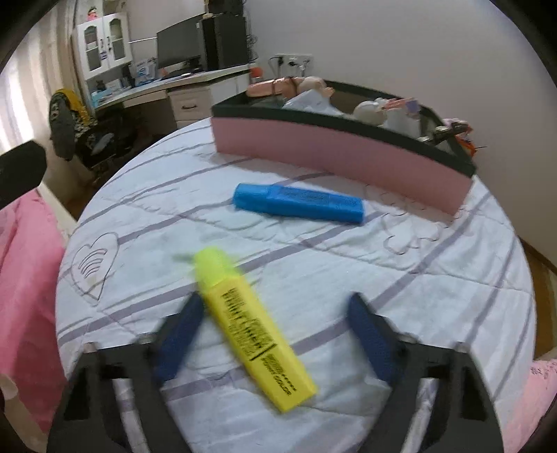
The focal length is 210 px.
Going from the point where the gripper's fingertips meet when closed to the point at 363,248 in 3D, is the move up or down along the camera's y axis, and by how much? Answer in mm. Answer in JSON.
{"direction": "up", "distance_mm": 30}

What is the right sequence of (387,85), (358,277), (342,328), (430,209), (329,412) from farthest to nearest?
1. (387,85)
2. (430,209)
3. (358,277)
4. (342,328)
5. (329,412)

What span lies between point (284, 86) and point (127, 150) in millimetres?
1758

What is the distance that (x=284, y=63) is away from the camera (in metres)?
1.020

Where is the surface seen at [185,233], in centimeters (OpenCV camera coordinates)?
(-6.6, -0.4, 15.0)

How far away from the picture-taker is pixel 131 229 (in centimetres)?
15.5

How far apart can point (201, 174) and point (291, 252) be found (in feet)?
0.418

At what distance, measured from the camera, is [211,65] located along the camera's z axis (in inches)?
34.90

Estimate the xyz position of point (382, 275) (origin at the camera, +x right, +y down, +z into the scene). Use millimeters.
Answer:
(70, 23, 125)

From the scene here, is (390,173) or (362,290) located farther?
(390,173)

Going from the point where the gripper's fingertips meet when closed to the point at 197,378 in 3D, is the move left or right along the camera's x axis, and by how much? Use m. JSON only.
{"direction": "left", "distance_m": 0.040}

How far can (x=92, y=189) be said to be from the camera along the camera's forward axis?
4.405 feet

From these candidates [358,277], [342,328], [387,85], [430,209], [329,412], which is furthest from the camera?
[387,85]

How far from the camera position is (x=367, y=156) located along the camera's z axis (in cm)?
16.9

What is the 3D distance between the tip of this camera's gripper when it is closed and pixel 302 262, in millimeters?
28

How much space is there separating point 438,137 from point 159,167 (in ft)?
1.086

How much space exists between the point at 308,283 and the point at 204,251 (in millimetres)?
65

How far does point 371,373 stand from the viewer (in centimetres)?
8.7

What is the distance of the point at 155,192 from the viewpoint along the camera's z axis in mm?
186

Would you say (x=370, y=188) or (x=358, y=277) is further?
(x=370, y=188)

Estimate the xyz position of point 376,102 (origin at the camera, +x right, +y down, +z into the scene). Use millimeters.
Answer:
(151, -202, 243)

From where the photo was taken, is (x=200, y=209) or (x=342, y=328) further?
(x=200, y=209)

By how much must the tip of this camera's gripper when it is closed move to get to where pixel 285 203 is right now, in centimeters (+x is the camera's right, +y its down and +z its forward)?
(0.7, -6.2, 2.6)

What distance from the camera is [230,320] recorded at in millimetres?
95

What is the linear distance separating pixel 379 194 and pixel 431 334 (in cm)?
12.7

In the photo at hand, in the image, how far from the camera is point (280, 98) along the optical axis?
0.228 m

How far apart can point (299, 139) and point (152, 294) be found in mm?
177
